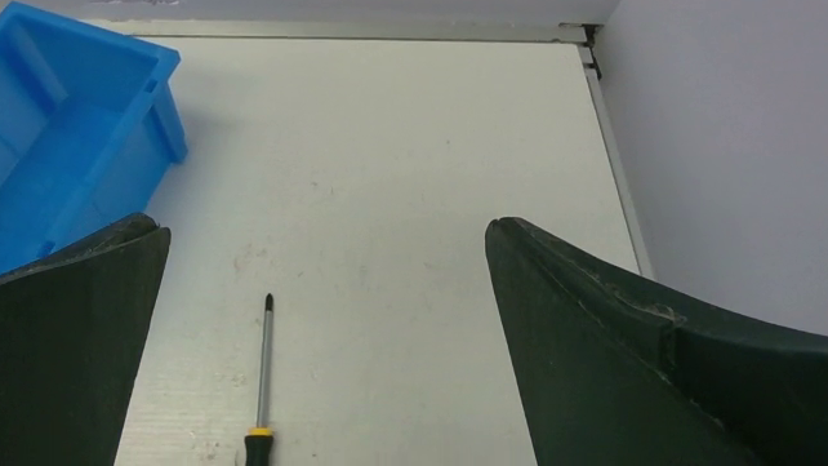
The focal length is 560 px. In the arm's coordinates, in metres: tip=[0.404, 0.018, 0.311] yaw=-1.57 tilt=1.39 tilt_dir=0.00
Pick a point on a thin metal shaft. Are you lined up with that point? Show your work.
Thin metal shaft: at (268, 307)
Where the gripper would land if it went straight down: (321, 386)
Offset right in the picture ≈ -0.042 m
Offset up in the picture ≈ 0.057 m
Picture right, in the arm's axes = (cos(yaw), sin(yaw)) = (cos(-1.57), sin(-1.57)) = (0.001, -1.000)
Picture up, in the arm's axes = (-sin(yaw), cos(yaw)) = (1.000, 0.001)
Move = offset right · picture right + offset up · picture up = -0.042 · (0.001, -1.000) + 0.057 · (1.000, 0.001) = (0.057, 0.042) m
New position = tip + move = (0.404, 0.018) + (0.057, 0.042) = (0.461, 0.060) m
Distance to move = √(0.057² + 0.042²) = 0.071 m
Lined up (within 0.02 m)? 0.071 ≥ 0.02, so no
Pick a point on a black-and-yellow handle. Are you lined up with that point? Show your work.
Black-and-yellow handle: at (261, 439)
Where the gripper would land if it went straight down: (321, 386)
Offset right in the picture ≈ -0.041 m
Offset up in the picture ≈ -0.037 m
Picture right, in the arm's axes = (cos(yaw), sin(yaw)) = (cos(-1.57), sin(-1.57)) = (0.001, -1.000)
Picture up, in the arm's axes = (-sin(yaw), cos(yaw)) = (1.000, 0.001)
Move = offset right · picture right + offset up · picture up = -0.041 · (0.001, -1.000) + (-0.037) · (1.000, 0.001) = (-0.037, 0.041) m
New position = tip + move = (0.404, 0.018) + (-0.037, 0.041) = (0.367, 0.059) m
Distance to move = √((-0.037)² + 0.041²) = 0.055 m
Lined up (within 0.02 m)? 0.055 ≥ 0.02, so no
